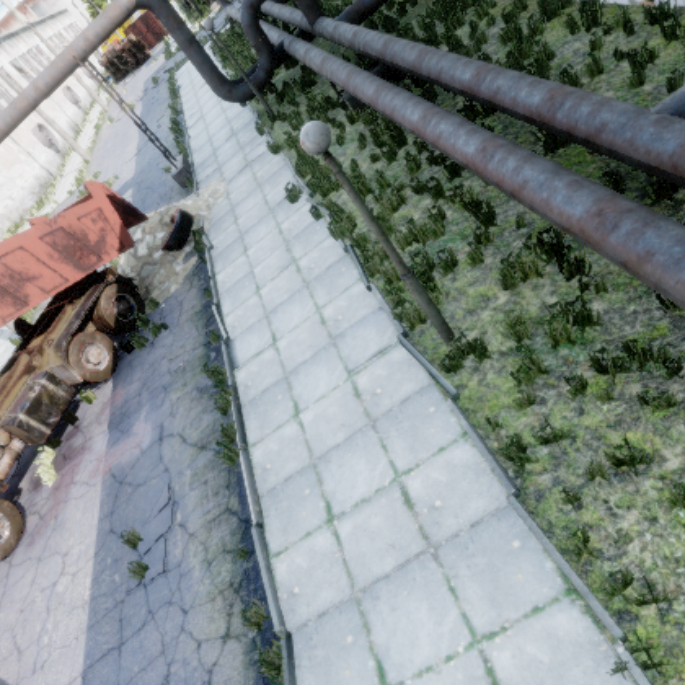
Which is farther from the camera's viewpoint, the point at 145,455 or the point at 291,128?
the point at 291,128

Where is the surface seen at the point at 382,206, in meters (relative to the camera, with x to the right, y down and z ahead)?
(0.69, -2.49, 9.84)

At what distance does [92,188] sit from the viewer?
41.6ft

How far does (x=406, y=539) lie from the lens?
5750 mm

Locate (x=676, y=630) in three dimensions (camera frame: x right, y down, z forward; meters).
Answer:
(2.56, 2.24, 4.15)

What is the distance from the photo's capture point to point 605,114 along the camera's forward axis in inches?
253

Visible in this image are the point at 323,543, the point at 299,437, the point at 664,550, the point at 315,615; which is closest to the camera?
the point at 664,550

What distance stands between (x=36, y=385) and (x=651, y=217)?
1125 cm

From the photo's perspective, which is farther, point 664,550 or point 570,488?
point 570,488

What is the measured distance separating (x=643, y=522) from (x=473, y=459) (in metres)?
1.72

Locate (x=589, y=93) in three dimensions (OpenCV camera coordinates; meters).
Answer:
(3.03, -3.07, 6.88)

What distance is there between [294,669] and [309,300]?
20.1 ft

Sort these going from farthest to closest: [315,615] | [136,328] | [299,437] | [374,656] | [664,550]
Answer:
[136,328] > [299,437] > [315,615] > [374,656] > [664,550]

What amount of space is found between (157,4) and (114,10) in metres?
1.28

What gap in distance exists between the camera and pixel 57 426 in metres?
12.6

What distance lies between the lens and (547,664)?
441 centimetres

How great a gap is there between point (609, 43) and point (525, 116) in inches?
134

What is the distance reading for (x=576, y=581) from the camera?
4565 mm

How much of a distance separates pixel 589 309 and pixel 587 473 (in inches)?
76.0

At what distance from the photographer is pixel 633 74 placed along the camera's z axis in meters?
8.68

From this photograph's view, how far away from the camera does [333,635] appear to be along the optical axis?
5.51 m

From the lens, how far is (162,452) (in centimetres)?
938
